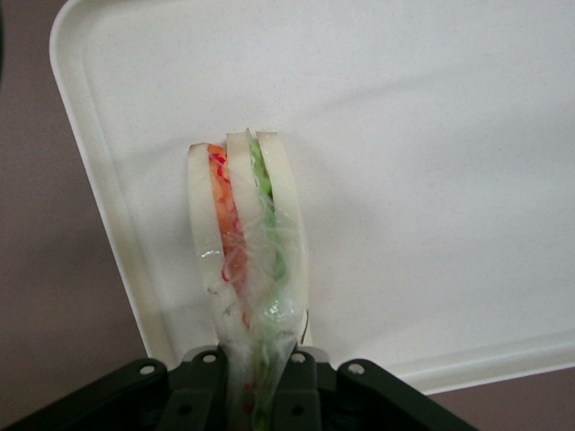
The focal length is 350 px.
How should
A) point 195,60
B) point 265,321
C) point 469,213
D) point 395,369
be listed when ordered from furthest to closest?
point 395,369 > point 469,213 > point 195,60 > point 265,321

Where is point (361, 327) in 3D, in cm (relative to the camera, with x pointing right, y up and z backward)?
(4.6, -6.9, -22.5)

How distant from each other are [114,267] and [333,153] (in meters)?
0.150

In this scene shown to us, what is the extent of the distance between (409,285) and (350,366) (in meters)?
0.123

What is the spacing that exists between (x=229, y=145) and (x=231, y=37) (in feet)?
0.200

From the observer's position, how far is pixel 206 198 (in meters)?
0.151

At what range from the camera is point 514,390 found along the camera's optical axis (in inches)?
9.39

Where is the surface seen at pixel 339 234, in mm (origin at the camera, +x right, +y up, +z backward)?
(30, -9, -211)

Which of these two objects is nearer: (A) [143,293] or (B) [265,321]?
(B) [265,321]

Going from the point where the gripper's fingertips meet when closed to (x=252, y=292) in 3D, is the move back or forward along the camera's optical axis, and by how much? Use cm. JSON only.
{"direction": "back", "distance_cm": 3.4}

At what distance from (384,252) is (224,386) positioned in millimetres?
136

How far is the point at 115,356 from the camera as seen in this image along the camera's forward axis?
228mm

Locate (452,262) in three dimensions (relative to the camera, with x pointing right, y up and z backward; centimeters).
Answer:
(10.1, -2.6, -21.7)

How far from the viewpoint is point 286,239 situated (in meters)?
0.140

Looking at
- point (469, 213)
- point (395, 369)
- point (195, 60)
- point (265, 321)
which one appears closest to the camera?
point (265, 321)

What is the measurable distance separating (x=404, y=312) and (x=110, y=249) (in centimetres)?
18.9

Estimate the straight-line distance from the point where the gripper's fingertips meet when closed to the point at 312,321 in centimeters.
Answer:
6.6

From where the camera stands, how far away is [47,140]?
0.197 m

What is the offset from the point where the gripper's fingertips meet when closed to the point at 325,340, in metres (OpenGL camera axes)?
(0.035, -0.026, -0.063)

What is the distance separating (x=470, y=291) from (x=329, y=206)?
107 millimetres

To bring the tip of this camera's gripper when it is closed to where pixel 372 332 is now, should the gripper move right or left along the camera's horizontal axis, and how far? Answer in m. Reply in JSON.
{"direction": "right", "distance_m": 0.066}

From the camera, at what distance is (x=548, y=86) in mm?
195

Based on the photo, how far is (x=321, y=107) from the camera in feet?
0.638

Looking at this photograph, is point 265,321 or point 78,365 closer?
point 265,321

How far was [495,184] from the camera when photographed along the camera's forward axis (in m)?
0.206

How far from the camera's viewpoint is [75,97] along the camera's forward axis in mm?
185
